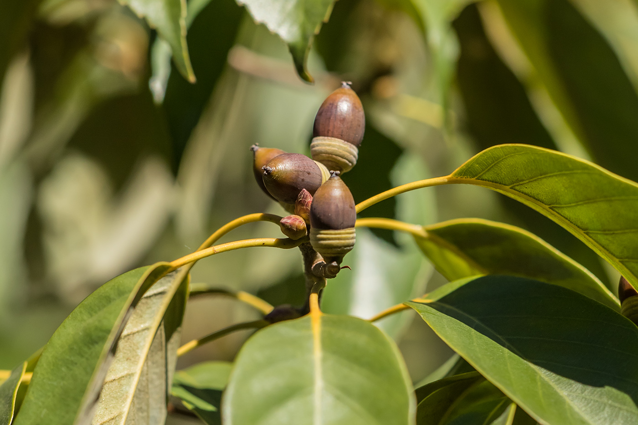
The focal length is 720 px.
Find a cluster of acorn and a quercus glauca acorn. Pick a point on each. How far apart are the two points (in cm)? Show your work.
Cluster of acorn: pixel (317, 179), depth ≈ 16.9 cm
Quercus glauca acorn: pixel (331, 223), depth ≈ 15.4 cm
Difference across the image ≈ 1.1 cm
Depth difference = 16.9 − 15.4 = 1.5 cm
Total distance = √(difference across the image² + depth difference²) = √(1.1² + 1.5²) = 1.9 cm
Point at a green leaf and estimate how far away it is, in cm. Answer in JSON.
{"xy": [505, 256], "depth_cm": 20.0}
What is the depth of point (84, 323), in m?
0.152
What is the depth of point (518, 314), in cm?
16.5
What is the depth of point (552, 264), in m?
0.189
